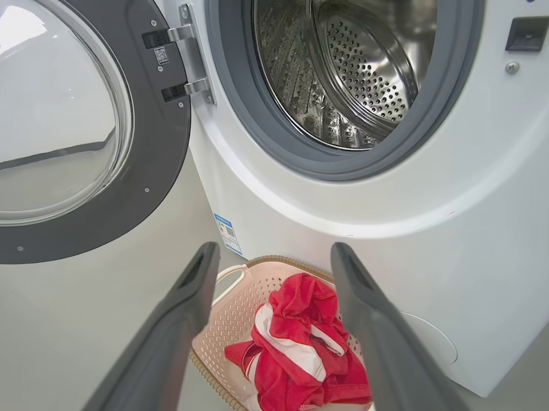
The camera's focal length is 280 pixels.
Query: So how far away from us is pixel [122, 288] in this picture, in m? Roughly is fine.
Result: 0.70m
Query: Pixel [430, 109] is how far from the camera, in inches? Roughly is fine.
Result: 10in
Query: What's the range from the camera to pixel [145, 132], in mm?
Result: 436mm
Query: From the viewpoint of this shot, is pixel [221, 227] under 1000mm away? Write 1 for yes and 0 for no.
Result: 1
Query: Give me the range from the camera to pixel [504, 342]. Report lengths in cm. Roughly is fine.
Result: 31cm
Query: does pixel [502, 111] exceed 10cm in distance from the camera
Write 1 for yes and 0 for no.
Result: 1
